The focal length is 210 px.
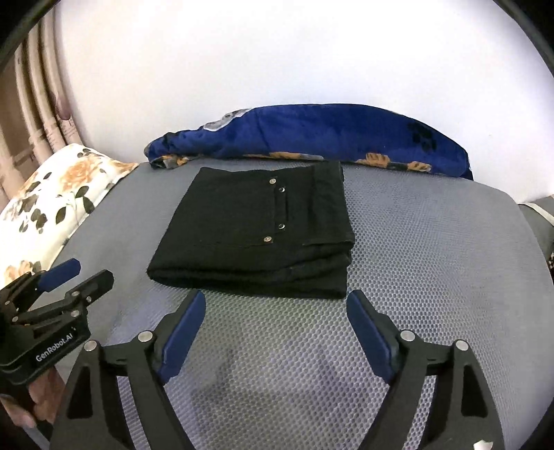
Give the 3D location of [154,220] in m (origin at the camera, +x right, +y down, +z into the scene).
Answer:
(-0.229, -0.025, 0.355)

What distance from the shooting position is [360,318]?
0.301 ft

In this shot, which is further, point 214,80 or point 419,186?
point 214,80

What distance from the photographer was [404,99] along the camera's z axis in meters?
0.338

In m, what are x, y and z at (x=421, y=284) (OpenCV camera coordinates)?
(0.178, 0.062, 0.211)

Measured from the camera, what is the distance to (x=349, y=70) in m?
0.336

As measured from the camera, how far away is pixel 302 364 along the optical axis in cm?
17.7

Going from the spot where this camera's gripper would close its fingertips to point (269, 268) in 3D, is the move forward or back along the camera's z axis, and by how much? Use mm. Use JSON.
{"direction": "forward", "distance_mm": 89}

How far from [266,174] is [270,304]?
19.9 centimetres

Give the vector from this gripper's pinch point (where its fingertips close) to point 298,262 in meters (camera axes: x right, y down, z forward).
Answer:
(0.022, -0.007, 0.087)

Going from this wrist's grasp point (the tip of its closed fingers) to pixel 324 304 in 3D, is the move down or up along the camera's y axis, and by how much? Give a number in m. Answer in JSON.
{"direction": "down", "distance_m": 0.040}

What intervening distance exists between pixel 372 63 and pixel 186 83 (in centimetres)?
46.5

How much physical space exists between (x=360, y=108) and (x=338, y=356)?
0.416 meters

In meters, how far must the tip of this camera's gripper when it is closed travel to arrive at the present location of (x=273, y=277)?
0.089

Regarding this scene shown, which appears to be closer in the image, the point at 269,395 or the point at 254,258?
the point at 269,395

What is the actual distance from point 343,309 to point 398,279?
0.266 feet

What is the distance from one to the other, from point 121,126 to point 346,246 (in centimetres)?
83.5

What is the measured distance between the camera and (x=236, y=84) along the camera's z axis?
1.368 feet

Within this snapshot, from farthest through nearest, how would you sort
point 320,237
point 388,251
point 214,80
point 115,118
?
point 115,118 → point 214,80 → point 388,251 → point 320,237

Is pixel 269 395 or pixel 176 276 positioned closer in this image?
pixel 269 395

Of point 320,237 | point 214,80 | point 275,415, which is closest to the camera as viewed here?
point 275,415

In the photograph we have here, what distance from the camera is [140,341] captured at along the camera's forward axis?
0.066 meters

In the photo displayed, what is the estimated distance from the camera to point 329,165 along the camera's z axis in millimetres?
278

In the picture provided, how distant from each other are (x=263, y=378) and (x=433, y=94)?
23.41 inches

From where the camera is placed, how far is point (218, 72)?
1.308 ft

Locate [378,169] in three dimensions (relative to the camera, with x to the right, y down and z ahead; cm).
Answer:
(20.6, -13.0, 38.0)

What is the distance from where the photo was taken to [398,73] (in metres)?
0.303
